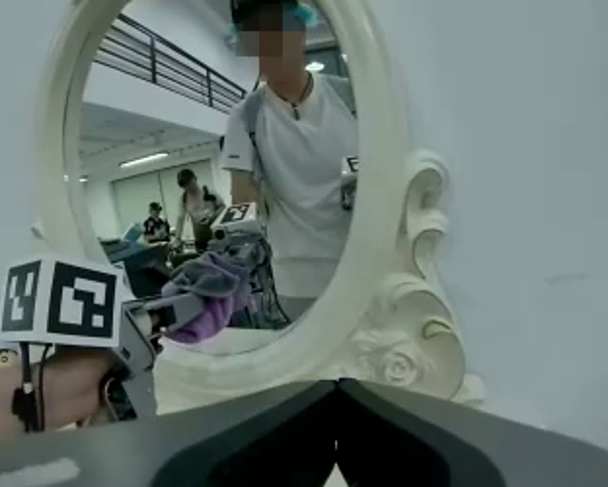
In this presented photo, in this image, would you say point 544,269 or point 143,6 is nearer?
point 544,269

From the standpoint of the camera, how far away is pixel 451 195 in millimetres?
288

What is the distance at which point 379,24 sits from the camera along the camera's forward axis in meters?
0.249

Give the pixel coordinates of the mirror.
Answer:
[207, 119]

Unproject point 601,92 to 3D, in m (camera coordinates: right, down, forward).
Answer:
(0.337, -0.178, 0.216)

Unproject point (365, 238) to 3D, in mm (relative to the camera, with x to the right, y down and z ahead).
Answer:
(64, -5, 302)

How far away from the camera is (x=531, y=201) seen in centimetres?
26.9

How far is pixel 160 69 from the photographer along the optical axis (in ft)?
11.906

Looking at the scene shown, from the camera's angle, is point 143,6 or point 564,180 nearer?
point 564,180

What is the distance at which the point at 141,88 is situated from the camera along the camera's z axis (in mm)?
3327

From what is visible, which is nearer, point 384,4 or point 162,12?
point 384,4

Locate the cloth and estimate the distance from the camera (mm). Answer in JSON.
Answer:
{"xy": [219, 291], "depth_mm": 350}

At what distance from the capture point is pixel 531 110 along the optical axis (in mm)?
245

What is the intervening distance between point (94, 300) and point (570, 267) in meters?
0.487

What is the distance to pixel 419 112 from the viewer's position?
0.274 metres

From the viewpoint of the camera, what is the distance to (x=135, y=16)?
10.025 ft

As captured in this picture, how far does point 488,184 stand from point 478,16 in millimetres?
186

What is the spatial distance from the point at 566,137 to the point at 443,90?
6.05 inches

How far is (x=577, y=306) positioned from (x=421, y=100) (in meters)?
0.328
